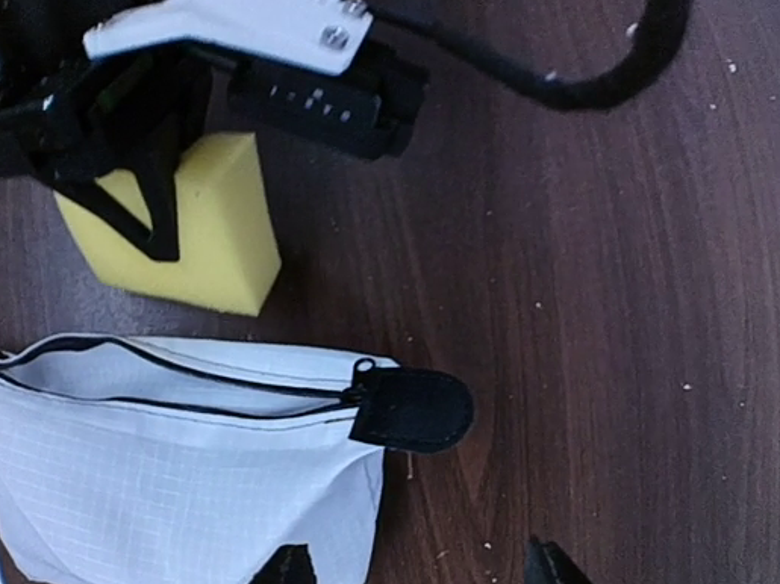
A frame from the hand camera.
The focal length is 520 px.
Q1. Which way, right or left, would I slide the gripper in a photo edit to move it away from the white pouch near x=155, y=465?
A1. right

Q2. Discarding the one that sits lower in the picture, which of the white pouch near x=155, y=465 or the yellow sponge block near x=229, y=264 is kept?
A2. the yellow sponge block

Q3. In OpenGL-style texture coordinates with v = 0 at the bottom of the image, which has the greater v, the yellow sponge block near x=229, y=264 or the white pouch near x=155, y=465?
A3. the yellow sponge block

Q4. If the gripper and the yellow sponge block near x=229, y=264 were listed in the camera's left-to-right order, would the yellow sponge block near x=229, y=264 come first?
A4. yes

